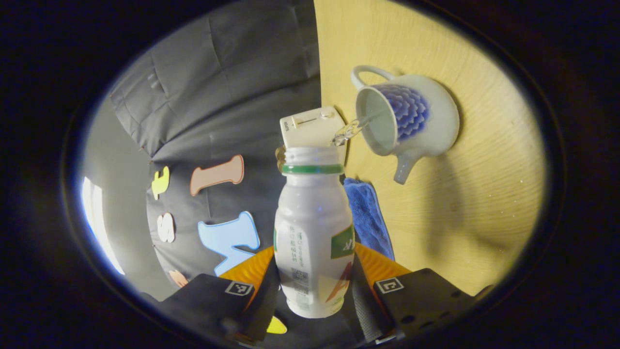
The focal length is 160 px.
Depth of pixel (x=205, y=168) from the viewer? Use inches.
23.8 inches or so.
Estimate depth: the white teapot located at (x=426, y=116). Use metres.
Roughly 0.080 metres from the viewpoint.
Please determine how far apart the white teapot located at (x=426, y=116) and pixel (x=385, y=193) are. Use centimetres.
I'd say 22.2 centimetres.
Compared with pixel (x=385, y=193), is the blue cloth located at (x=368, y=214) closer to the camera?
No.
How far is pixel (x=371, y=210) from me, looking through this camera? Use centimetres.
Somewhere near 33.5 centimetres.
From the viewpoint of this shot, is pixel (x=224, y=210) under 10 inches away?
No.
